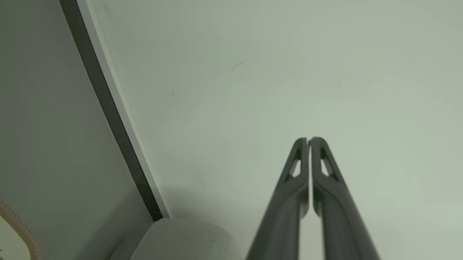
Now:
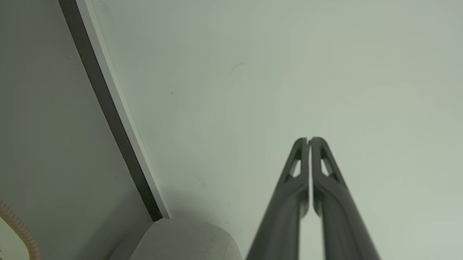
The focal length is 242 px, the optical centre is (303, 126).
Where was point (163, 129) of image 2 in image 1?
[164, 128]
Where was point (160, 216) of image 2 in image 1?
[161, 216]
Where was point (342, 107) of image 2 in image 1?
[343, 107]
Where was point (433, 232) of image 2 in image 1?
[433, 232]
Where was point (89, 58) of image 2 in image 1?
[89, 57]
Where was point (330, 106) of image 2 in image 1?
[331, 106]
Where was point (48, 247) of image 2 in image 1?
[48, 247]
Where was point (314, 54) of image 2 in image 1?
[315, 54]
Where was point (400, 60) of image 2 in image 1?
[402, 60]
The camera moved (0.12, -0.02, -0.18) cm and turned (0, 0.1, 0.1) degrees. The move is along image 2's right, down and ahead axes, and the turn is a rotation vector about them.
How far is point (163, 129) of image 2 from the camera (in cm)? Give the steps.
In image 1: (164, 128)
Lens distortion: small
With the camera's turn undone = (164, 128) rotated by (0, -0.1, -0.1) degrees = (163, 128)
Disparity in y = 128 - 129 = -1 px, too small to triangulate
Depth by eye ~ 63.9 cm
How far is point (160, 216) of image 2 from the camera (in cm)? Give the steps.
In image 1: (161, 216)
Lens distortion: small
With the camera's turn undone = (161, 216) rotated by (0, -0.1, -0.1) degrees = (161, 216)
Disparity in x = 161 - 160 = 1 px, too small to triangulate
Depth by eye ~ 79.0 cm
